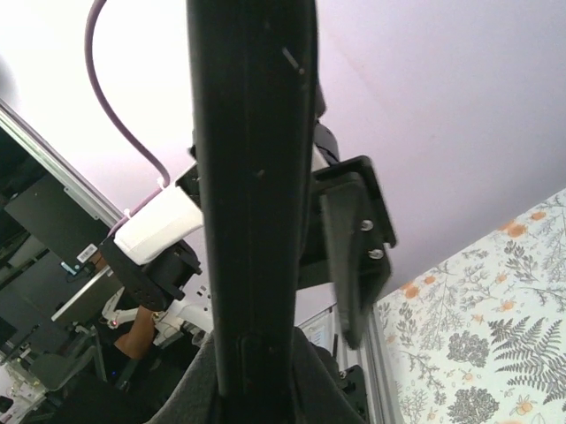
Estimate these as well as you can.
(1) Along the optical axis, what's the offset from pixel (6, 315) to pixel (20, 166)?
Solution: 0.928 meters
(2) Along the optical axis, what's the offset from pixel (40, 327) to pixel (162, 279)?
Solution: -2.767 meters
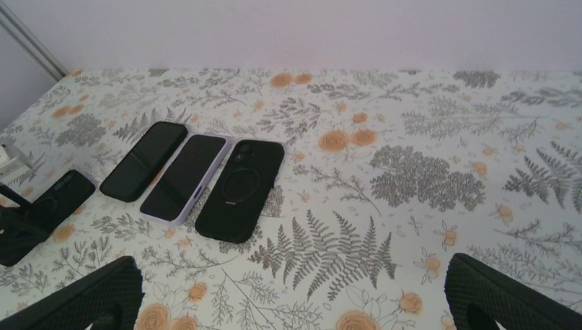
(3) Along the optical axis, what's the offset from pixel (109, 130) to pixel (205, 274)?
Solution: -0.225 meters
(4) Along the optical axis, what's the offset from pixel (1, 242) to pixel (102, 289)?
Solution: -0.321 meters
